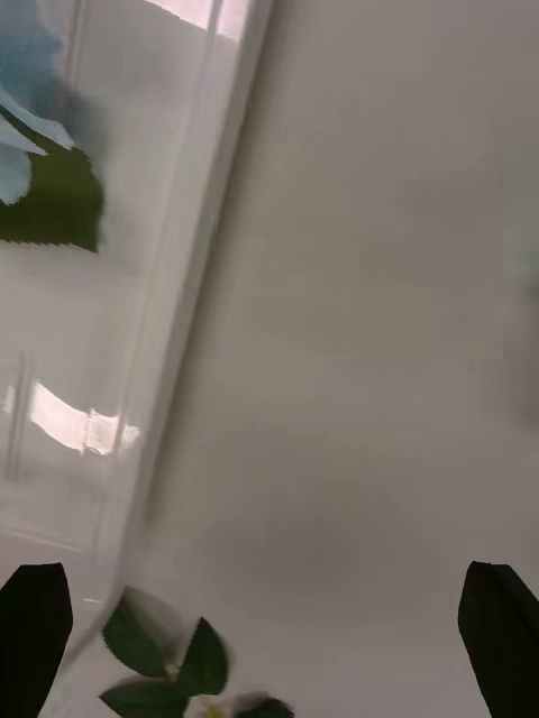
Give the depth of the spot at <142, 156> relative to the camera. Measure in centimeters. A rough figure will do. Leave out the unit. 20
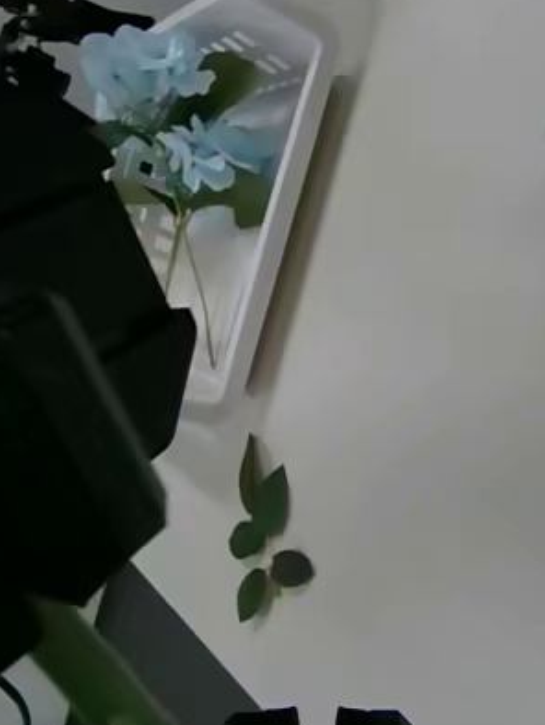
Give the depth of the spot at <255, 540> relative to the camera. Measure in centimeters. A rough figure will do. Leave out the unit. 59
